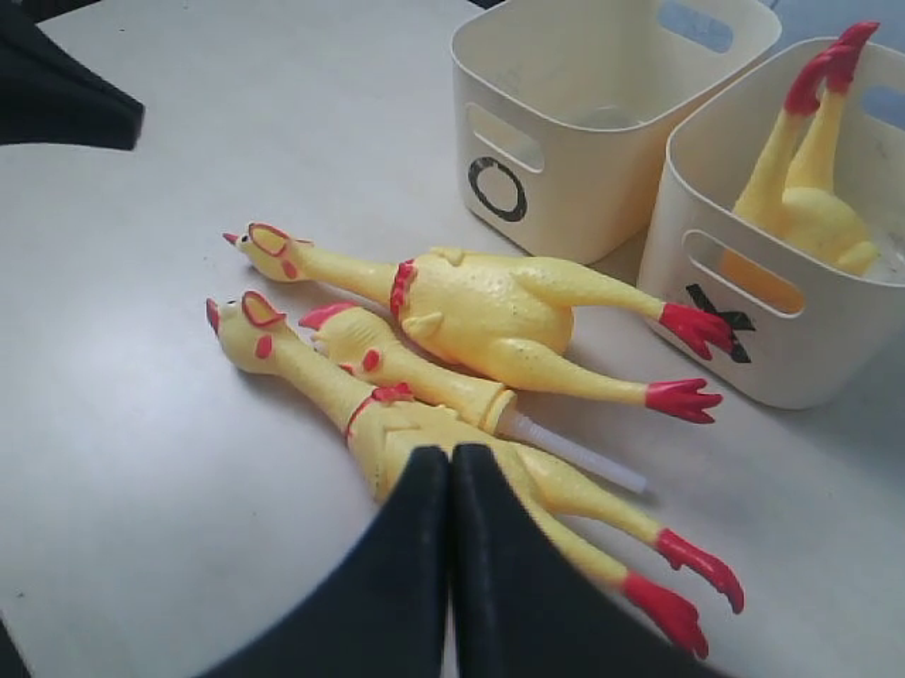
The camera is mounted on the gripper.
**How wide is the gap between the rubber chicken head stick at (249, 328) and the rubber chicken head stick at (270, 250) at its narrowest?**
Approximately 0.047 m.

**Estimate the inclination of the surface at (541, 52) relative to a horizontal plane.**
Approximately 83 deg.

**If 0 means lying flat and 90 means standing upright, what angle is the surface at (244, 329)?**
Approximately 40 deg.

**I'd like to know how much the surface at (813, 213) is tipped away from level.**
Approximately 17 deg.

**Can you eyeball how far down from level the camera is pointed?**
Approximately 52 deg.

